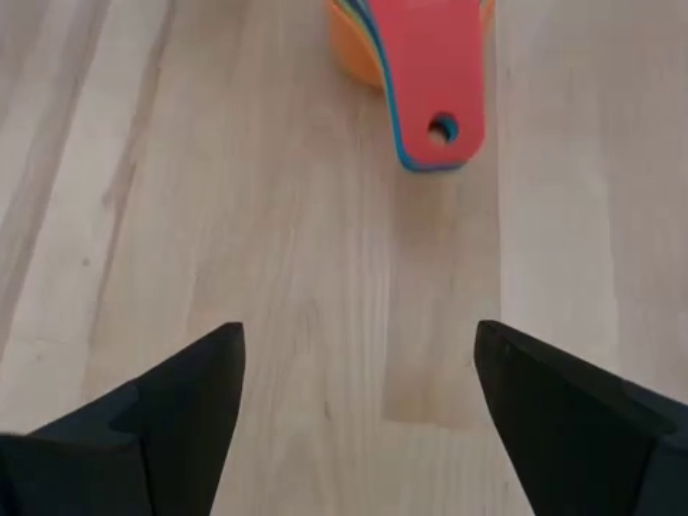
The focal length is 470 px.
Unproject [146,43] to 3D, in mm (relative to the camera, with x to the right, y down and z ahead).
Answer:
(-116, -126, 266)

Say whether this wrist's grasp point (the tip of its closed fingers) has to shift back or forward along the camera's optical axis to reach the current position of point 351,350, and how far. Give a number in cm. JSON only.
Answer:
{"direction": "forward", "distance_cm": 8.8}

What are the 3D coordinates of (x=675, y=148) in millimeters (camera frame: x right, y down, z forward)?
(146, -48, 214)

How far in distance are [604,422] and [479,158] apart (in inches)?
6.71

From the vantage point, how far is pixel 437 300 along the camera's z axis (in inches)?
7.93

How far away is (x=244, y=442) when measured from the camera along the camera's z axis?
0.19 m

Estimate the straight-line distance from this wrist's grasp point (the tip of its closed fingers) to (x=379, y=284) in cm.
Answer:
9.8

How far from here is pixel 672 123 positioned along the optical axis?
0.22 meters

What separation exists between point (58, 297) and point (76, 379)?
43 mm

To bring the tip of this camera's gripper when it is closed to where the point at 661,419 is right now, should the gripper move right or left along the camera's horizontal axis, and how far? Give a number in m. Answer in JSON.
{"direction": "right", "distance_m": 0.039}

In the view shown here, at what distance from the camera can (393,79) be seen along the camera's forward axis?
0.548 feet

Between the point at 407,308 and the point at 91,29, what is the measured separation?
25.4cm

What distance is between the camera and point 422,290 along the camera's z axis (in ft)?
0.67

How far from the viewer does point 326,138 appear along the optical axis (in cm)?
23.3

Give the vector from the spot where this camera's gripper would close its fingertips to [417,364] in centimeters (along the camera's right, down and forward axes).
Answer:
(2.7, 2.5, 8.4)

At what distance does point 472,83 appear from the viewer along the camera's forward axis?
163 mm

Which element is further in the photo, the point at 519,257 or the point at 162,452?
the point at 519,257

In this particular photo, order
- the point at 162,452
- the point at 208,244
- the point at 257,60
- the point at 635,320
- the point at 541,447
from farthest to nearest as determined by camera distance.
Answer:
1. the point at 257,60
2. the point at 208,244
3. the point at 635,320
4. the point at 541,447
5. the point at 162,452

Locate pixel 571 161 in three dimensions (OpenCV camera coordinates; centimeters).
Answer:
(10.2, -4.4, 21.7)

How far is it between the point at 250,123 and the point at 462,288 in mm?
135

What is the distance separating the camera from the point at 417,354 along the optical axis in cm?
19.5

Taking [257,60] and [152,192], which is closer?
[152,192]

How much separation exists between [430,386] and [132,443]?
15.1 cm

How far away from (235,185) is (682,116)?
208mm

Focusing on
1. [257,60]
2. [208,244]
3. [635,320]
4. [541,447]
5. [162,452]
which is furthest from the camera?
[257,60]

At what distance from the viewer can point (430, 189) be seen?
21.8cm
